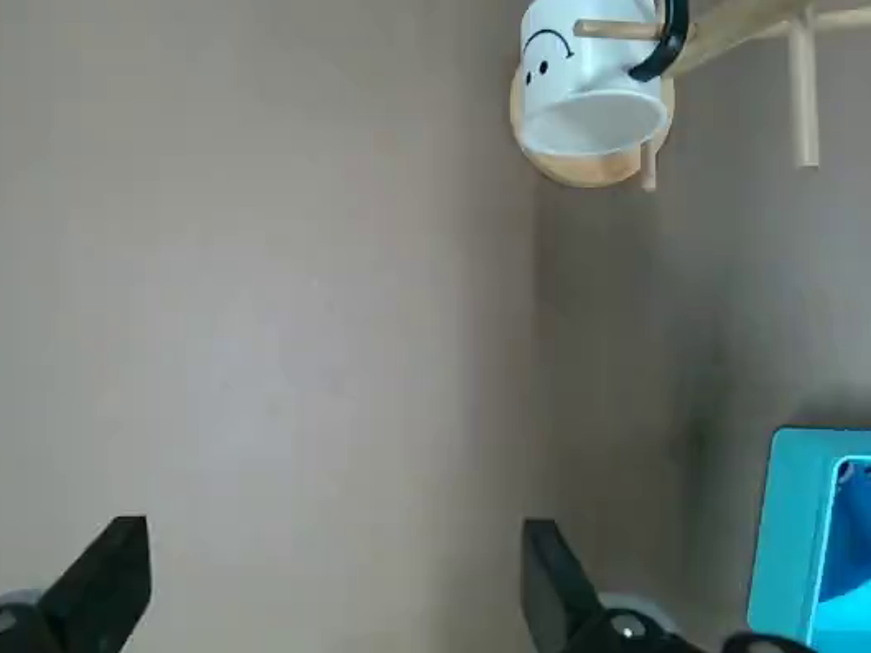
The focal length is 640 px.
**Question:** Say the move that gets the fingers lined up with the small white mug at (595,66). Use a full sentence.
**Answer:** Move 0.141 metres to the right and 0.177 metres up to align with the small white mug at (595,66).

**Question:** what is distance of the small white mug at (595,66) to the camera
Tell me briefly.
**Answer:** I'd estimate 0.393 metres.

